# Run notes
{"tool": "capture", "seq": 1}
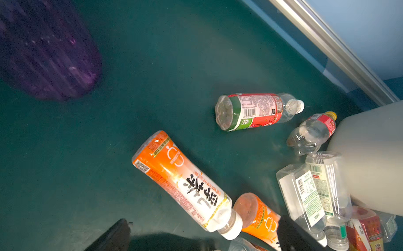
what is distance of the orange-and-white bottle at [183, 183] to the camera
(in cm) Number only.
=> 19
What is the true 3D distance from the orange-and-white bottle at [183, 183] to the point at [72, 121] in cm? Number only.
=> 17
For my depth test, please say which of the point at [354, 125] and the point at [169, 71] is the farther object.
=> point at [354, 125]
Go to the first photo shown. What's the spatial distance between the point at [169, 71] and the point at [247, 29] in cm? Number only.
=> 23
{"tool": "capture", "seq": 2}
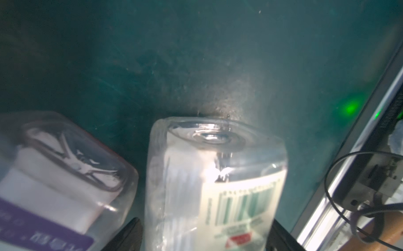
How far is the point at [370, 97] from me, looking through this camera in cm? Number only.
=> 14
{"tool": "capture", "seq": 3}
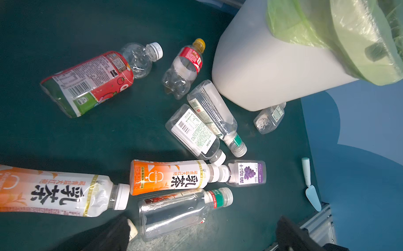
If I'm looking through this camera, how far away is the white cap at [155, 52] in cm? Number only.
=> 32
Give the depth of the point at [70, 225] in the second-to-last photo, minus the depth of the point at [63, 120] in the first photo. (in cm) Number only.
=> -14
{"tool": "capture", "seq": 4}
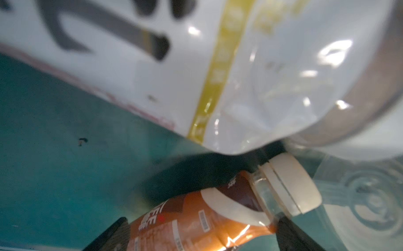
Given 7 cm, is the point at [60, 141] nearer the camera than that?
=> no
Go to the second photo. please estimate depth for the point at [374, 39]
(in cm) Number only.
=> 12
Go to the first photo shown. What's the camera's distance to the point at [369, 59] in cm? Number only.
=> 38
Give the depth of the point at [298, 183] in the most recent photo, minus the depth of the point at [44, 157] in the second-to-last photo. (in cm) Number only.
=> -16
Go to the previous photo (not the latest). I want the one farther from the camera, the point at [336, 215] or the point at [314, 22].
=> point at [336, 215]
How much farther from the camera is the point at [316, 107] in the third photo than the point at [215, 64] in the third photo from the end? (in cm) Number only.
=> 54
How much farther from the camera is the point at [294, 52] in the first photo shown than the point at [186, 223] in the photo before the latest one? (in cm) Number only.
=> 16
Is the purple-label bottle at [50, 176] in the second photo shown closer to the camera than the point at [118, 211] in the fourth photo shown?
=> yes
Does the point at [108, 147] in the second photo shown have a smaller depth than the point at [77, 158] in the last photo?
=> yes
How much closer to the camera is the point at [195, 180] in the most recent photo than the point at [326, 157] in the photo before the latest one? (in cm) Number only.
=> 49
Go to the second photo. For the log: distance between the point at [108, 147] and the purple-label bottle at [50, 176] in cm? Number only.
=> 4
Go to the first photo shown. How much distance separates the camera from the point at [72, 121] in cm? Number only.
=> 20
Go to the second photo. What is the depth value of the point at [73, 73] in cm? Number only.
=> 8
